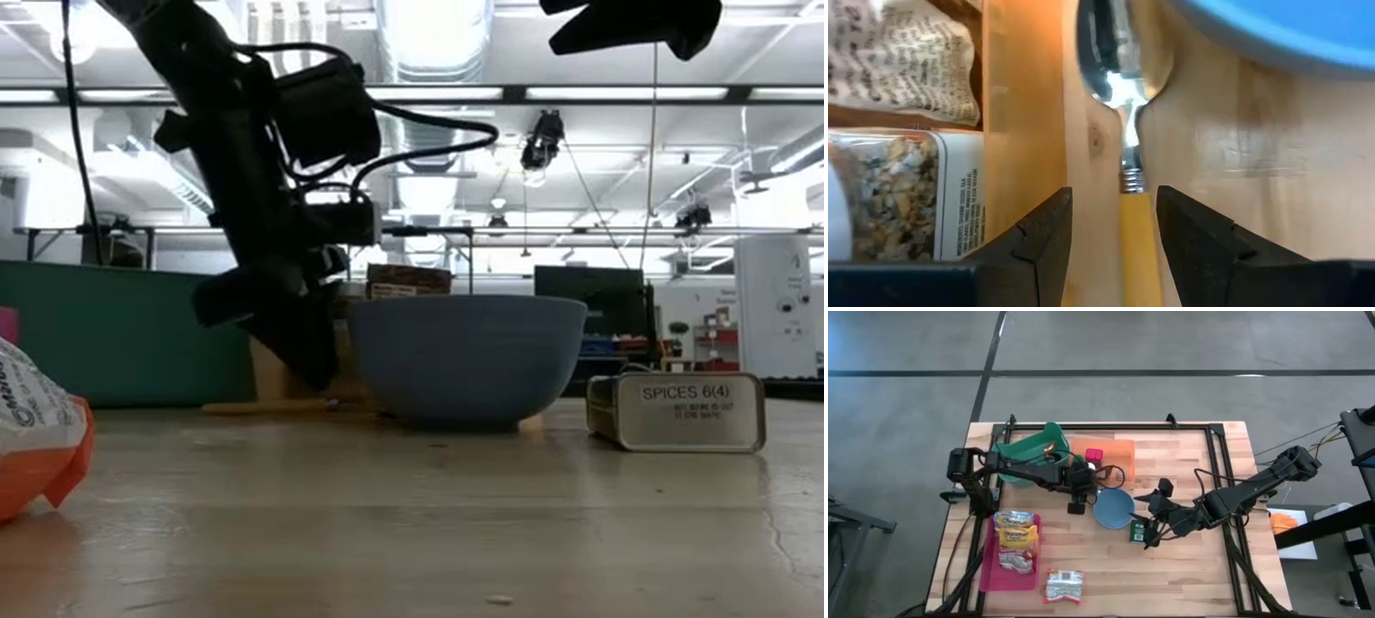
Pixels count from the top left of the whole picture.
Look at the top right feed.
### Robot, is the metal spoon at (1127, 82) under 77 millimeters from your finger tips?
yes

